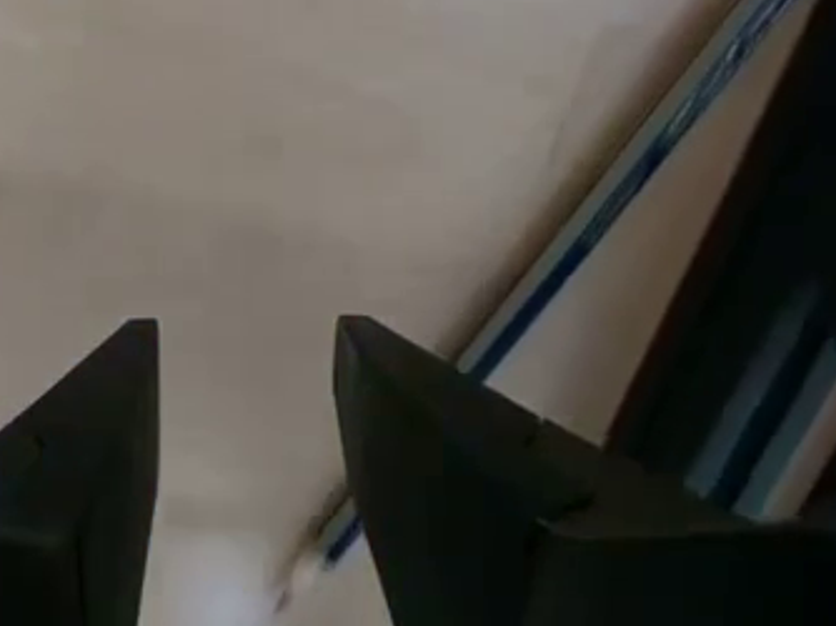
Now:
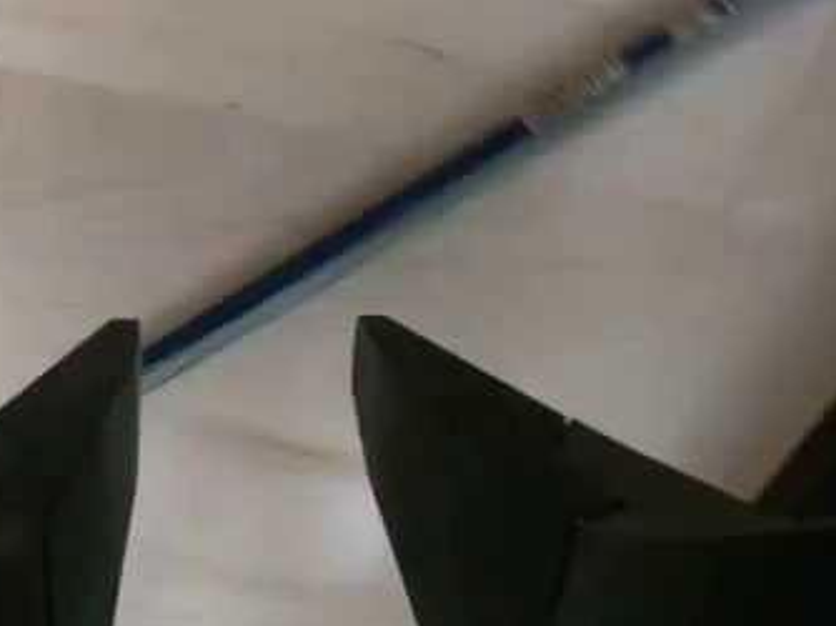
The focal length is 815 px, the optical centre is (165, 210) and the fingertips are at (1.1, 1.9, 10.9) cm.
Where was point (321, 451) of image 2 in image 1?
[179, 513]
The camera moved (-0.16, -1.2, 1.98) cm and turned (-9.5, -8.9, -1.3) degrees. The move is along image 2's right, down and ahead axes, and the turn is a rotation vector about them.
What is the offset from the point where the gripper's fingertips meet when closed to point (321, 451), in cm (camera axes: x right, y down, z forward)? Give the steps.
Same point in image 1: (179, 513)
Lens distortion: small
Corrected for the turn = (179, 513) rotated by (9.5, 8.9, 1.3) degrees = (298, 371)
Shift in y = 371 − 451 = -80 px
Pixels from centre = 371 − 210 = 161 px
Depth = (focal length × move down − pixels from centre × move ahead) ÷ shift = (815 × (-1.2) − 161 × 1.98) ÷ (-80) = (-978 − 318.78) ÷ (-80) = -1296.78 ÷ (-80) = 16.2 cm
Right of the camera = (x − centre x) × depth ÷ focal length = (321 − 165) × 16.2 ÷ 815 = 3.1 cm
Down from the camera = (y − centre y) × depth ÷ focal length = (451 − 210) × 16.2 ÷ 815 = 4.8 cm
From the fingertips = (right, down, depth) − fingertips = (3.1, 4.8, 16.2) − (1.1, 1.9, 10.9) = (2.0, 2.9, 5.3) cm
Between the fingers? no
